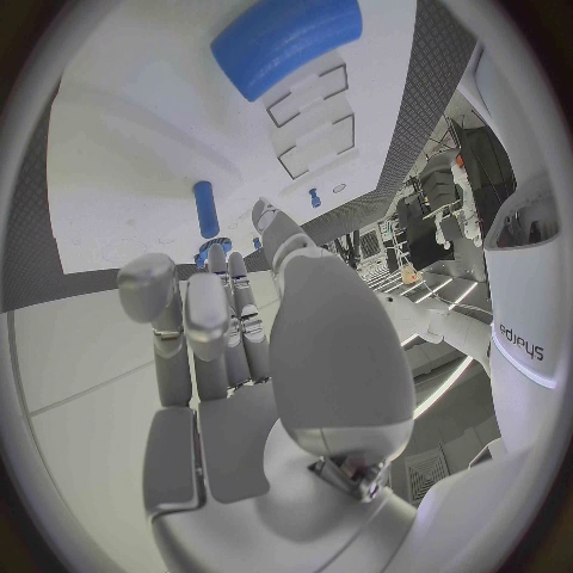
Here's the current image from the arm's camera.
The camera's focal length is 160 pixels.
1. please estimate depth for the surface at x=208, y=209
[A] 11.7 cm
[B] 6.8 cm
A
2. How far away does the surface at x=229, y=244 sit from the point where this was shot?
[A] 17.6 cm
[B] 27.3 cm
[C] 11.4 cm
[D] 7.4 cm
B
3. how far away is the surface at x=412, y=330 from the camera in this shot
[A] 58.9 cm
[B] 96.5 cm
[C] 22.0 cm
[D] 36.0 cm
D
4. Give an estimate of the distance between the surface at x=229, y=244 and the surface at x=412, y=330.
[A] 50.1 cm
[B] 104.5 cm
A
